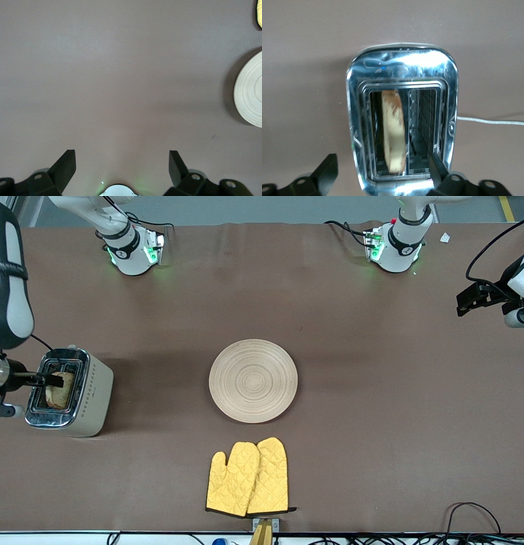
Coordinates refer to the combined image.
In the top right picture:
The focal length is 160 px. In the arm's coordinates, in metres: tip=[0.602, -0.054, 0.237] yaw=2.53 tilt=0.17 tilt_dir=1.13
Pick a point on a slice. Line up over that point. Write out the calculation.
Slice: at (393, 130)
Going straight down, the gripper lands at: (384, 137)
Error right in the image ≈ 0.011 m
Error up in the image ≈ 0.012 m
Image right, in the arm's axes = (cos(yaw), sin(yaw)) = (cos(2.53), sin(2.53)) = (-0.819, 0.574)
Image up, in the arm's axes = (-sin(yaw), cos(yaw)) = (-0.574, -0.819)
Move = error right × image right + error up × image up = 0.011 × (-0.819, 0.574) + 0.012 × (-0.574, -0.819) = (-0.016, -0.004) m
Goal = tip + move = (0.602, -0.054) + (-0.016, -0.004) = (0.586, -0.058) m
Length of the move = √((-0.016)² + (-0.004)²) = 0.016 m
Lined up before the move (within 0.02 m)? 0.016 < 0.02, so yes
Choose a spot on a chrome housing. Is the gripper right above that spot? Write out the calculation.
Chrome housing: at (402, 72)
Going straight down, the gripper lands at: (384, 137)
Error right in the image ≈ 0.024 m
Error up in the image ≈ 0.079 m
Image right, in the arm's axes = (cos(yaw), sin(yaw)) = (cos(2.53), sin(2.53)) = (-0.819, 0.574)
Image up, in the arm's axes = (-sin(yaw), cos(yaw)) = (-0.574, -0.819)
Move = error right × image right + error up × image up = 0.024 × (-0.819, 0.574) + 0.079 × (-0.574, -0.819) = (-0.065, -0.051) m
Goal = tip + move = (0.602, -0.054) + (-0.065, -0.051) = (0.537, -0.105) m
Length of the move = √((-0.065)² + (-0.051)²) = 0.083 m
Lined up (within 0.02 m)? 0.083 ≥ 0.02, so no
